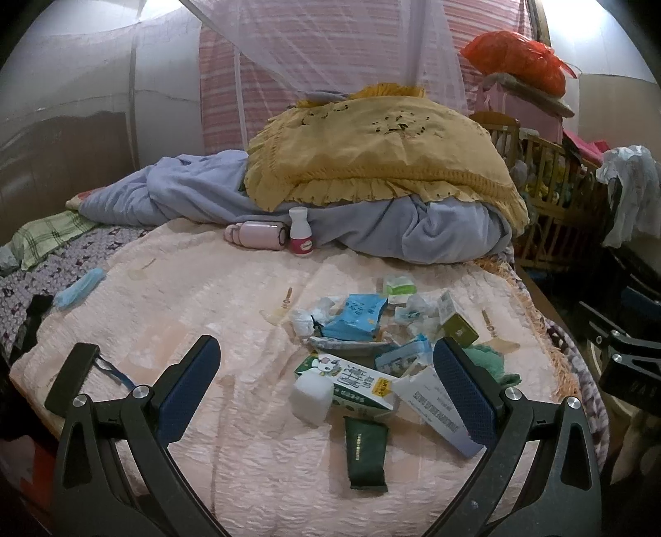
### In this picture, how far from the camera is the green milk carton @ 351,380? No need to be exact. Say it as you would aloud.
twenty-six centimetres

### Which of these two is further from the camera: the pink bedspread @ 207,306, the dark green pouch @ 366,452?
the pink bedspread

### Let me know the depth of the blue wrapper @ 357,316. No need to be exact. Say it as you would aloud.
thirty-six centimetres

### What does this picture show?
A gripper reaching over a bed scattered with small boxes and packets, with bedding heaped at the back.

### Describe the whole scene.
A bed with a pale pink cover has a pile of small boxes, packets and wrappers in the middle, with a dark phone off to the left. Folded blue-grey bedding and a yellow ruffled cushion lie across the back, under a sheer net. A wooden slatted frame with bags piled on it stands to the right, and dark gripper jaws reach in from the bottom.

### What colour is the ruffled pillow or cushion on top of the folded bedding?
Mustard yellow

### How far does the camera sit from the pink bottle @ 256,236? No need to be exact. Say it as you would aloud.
fifty-eight centimetres

